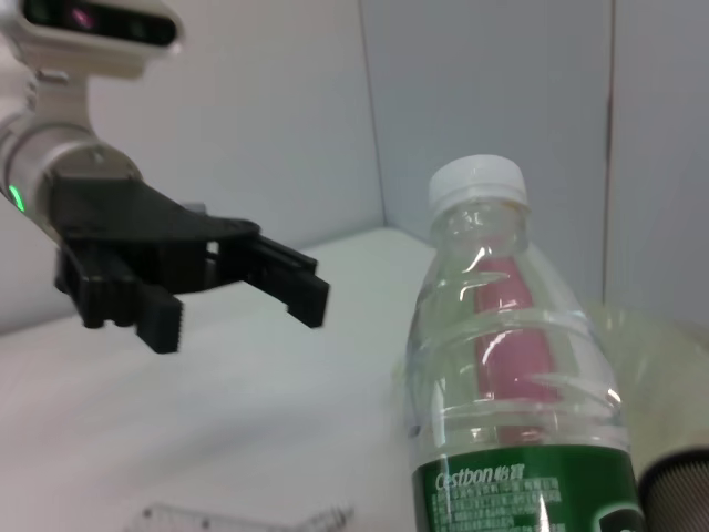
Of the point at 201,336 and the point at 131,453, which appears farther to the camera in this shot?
the point at 201,336

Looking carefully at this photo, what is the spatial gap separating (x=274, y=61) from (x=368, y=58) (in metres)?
0.12

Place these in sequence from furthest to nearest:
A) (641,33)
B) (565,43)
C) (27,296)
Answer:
(27,296) → (565,43) → (641,33)

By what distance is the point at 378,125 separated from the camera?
85.7cm

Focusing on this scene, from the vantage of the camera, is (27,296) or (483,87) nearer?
(483,87)

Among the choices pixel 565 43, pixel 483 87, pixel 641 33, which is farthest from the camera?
pixel 483 87

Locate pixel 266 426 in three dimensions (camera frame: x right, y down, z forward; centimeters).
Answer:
(-7.5, 12.4, 52.9)

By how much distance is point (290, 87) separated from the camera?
80.3 centimetres

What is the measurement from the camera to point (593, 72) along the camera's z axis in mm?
529

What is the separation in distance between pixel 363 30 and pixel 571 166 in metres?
0.36

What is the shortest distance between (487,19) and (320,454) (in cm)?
41.1

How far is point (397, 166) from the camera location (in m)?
0.84

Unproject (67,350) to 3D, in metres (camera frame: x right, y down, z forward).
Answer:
(-0.298, 0.084, 0.685)

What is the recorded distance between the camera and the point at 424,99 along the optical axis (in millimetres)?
744

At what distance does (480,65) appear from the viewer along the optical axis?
0.65 meters

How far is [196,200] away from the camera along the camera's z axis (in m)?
0.80

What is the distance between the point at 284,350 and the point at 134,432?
0.502 ft

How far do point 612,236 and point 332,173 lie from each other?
402mm

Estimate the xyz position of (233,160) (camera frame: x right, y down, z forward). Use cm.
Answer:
(-15.3, -12.9, 79.9)

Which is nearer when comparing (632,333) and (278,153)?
(632,333)

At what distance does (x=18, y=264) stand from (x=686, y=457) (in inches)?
26.46

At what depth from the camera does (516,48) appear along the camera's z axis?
1.950 ft

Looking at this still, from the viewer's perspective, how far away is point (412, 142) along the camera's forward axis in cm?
79.5
